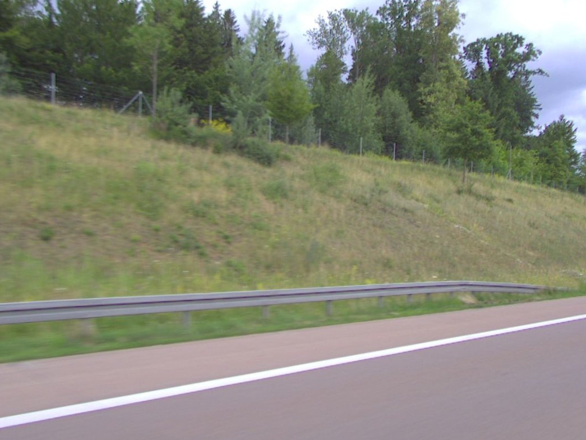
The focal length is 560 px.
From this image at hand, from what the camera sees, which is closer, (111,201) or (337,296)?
(337,296)

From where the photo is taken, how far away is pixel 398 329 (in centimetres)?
1124

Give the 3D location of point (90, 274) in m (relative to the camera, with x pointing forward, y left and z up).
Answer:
(13.63, 5.08, -1.32)

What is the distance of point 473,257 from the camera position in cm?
2899

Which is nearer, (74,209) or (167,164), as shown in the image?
(74,209)

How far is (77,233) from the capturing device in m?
16.0

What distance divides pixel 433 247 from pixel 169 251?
15248 millimetres

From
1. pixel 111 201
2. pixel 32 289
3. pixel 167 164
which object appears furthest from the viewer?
pixel 167 164

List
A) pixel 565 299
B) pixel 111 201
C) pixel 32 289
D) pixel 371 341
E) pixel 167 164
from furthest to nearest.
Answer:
1. pixel 167 164
2. pixel 565 299
3. pixel 111 201
4. pixel 32 289
5. pixel 371 341

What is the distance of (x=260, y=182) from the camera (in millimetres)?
26606

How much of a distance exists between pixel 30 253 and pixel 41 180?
4.96 meters

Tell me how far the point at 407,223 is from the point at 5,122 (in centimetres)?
2036

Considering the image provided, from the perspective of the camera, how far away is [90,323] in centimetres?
1077

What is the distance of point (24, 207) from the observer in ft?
52.2

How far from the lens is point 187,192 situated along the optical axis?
21761 mm

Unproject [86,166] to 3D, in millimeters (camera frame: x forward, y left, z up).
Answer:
(19591, 7383, 1852)

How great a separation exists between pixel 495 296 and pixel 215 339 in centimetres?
1203

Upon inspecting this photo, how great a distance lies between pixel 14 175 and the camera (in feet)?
57.1

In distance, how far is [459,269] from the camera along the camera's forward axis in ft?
87.1

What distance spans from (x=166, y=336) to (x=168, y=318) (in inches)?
97.5

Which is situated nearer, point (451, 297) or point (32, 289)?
point (32, 289)

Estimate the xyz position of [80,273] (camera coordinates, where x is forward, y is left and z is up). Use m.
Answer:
(13.52, 5.30, -1.26)

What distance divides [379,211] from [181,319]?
21675mm
